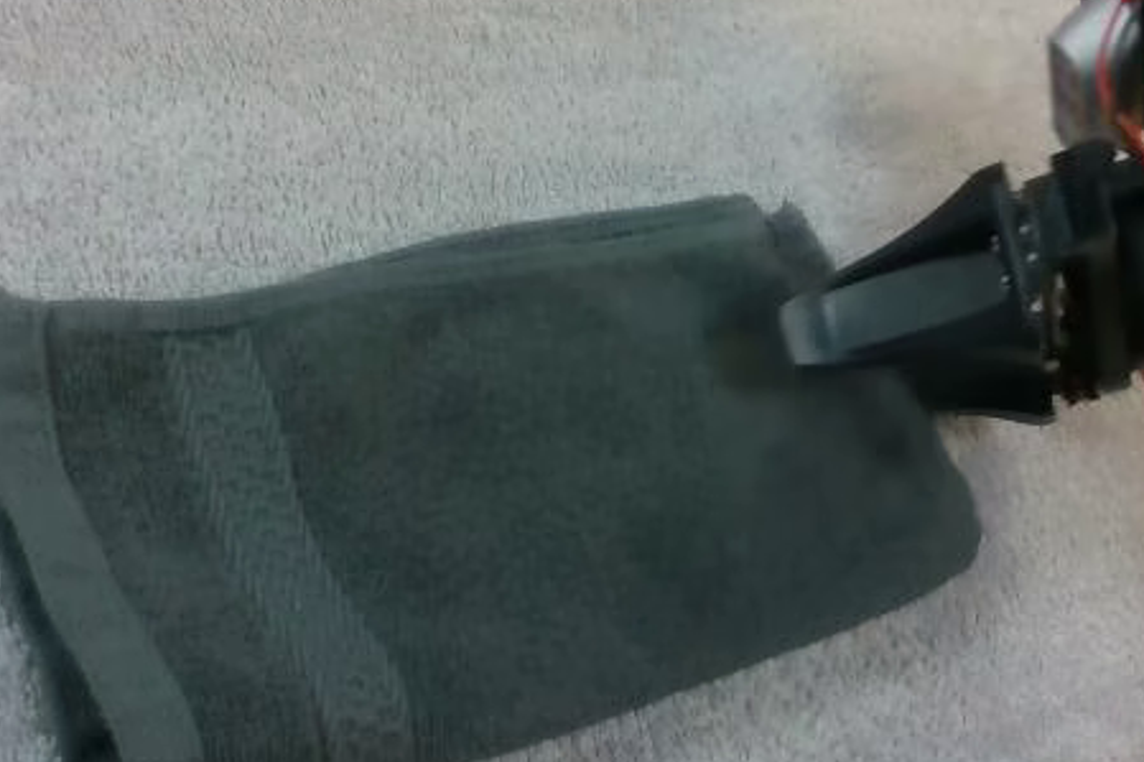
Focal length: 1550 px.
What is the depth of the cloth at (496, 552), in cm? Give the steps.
Physical span ≈ 13.4 cm
Endpoints: (406, 254), (551, 734)
Span in the image = √((551 − 406)² + (734 − 254)²) = 501 px
Depth = focal length × physical span ÷ span in the image = 1550 × 13.4 ÷ 501 = 41.5 cm
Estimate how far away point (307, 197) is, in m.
0.407
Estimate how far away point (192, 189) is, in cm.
39.1
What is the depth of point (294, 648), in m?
0.354
